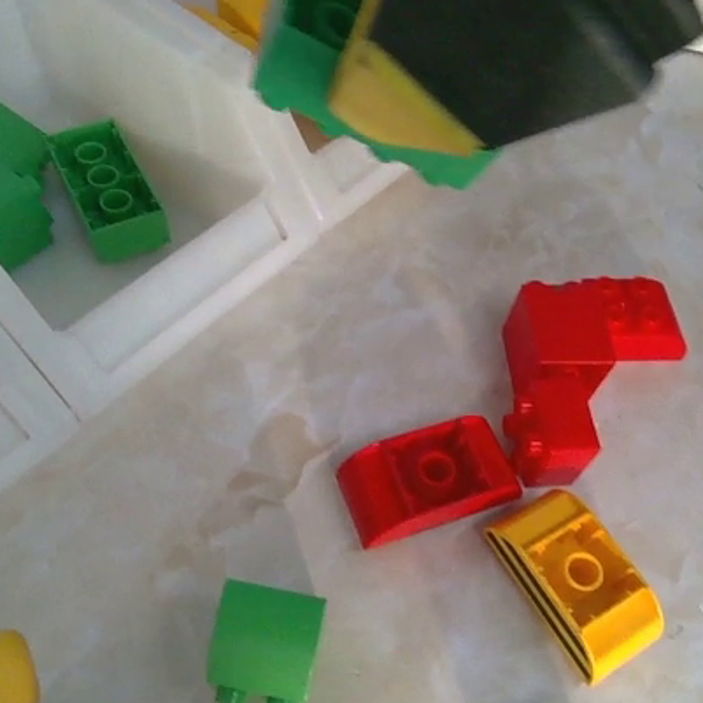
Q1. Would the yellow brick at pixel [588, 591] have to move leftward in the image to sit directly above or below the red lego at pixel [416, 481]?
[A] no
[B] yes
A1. B

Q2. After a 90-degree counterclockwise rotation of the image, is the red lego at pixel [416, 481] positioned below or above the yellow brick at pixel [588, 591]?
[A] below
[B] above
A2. A

